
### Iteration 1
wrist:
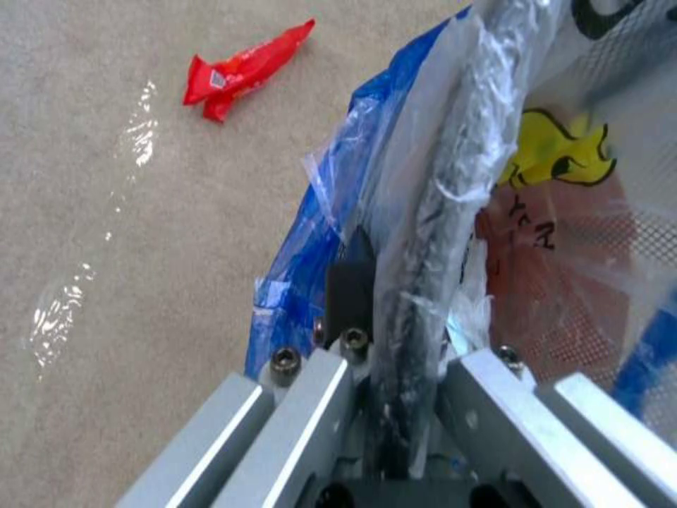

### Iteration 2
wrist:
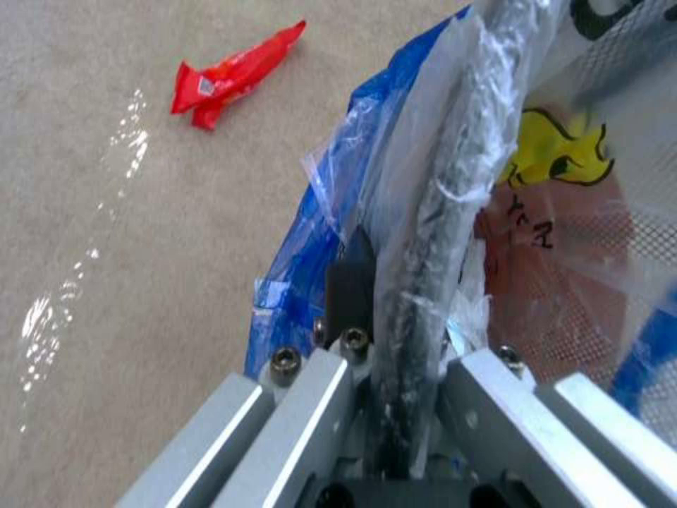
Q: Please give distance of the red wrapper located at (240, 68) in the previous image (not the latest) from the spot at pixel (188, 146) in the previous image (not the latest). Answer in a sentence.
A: Going straight from the red wrapper located at (240, 68) in the previous image (not the latest) to the spot at pixel (188, 146) in the previous image (not the latest) covers 0.106 metres.
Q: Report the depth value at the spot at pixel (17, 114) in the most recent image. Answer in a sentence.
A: The distance between the lens and the spot at pixel (17, 114) in the most recent image is 0.404 metres.
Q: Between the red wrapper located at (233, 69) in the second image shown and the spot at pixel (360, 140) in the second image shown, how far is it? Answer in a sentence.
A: Taking depth into account, the spot at pixel (360, 140) in the second image shown and the red wrapper located at (233, 69) in the second image shown are 0.374 metres apart.
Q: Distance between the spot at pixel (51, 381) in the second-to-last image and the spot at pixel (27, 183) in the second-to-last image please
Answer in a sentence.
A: Between the spot at pixel (51, 381) in the second-to-last image and the spot at pixel (27, 183) in the second-to-last image, the distance is 0.174 metres.
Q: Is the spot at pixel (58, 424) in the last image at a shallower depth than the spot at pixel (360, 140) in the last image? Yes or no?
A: no
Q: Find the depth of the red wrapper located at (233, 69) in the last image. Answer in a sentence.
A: The red wrapper located at (233, 69) in the last image sits 0.460 metres from the camera.
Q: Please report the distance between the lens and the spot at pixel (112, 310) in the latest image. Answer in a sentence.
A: As far as I can tell, the spot at pixel (112, 310) in the latest image is 0.366 metres from the camera.
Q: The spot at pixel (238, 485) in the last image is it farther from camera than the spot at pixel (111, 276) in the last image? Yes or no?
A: no
